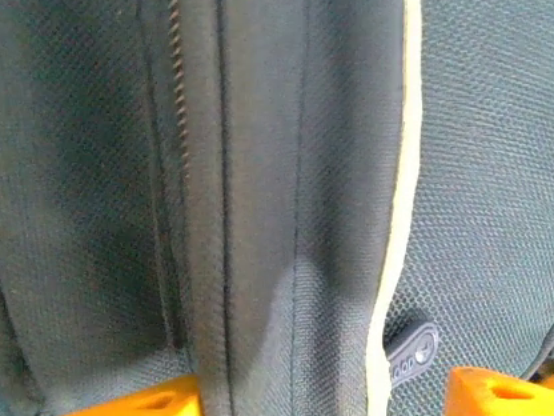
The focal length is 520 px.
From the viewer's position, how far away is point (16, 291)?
99 mm

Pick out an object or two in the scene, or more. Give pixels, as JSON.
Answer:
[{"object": "bag", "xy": [501, 87]}]

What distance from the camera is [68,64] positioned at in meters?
0.090

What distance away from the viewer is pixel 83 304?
0.103 metres

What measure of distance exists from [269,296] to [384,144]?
0.034 metres

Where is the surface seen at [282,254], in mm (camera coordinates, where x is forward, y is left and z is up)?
(90, -1, -8)

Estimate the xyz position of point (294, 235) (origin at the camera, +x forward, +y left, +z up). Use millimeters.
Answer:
(92, -3, -5)

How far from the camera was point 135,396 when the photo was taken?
0.084 m

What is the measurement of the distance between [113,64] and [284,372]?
0.061 metres

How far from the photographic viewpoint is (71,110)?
0.305 ft

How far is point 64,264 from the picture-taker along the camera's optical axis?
0.329 ft

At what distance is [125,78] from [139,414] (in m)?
0.054

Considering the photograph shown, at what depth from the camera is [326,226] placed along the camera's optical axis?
96 mm

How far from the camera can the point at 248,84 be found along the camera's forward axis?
0.248ft

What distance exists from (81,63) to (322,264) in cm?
5.5
